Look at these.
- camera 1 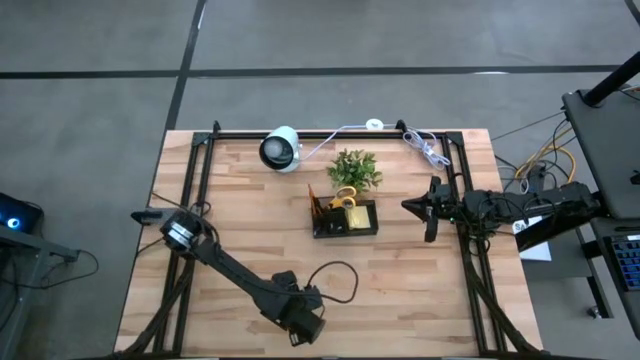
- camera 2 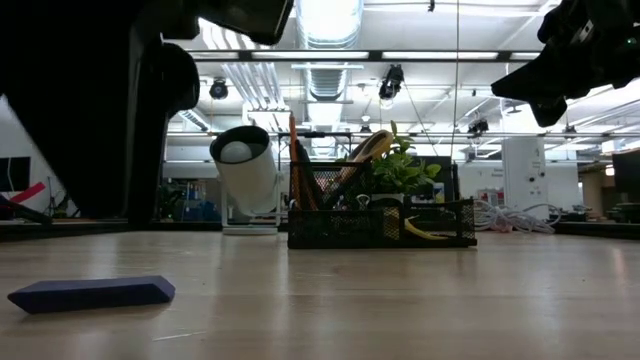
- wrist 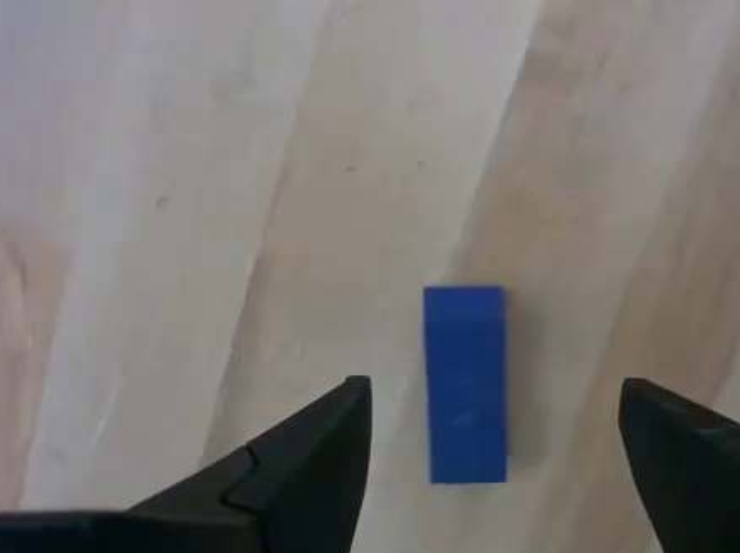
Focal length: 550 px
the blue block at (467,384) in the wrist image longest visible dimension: 0.053 m
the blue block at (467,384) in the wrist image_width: 0.021 m
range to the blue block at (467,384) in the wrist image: 0.143 m
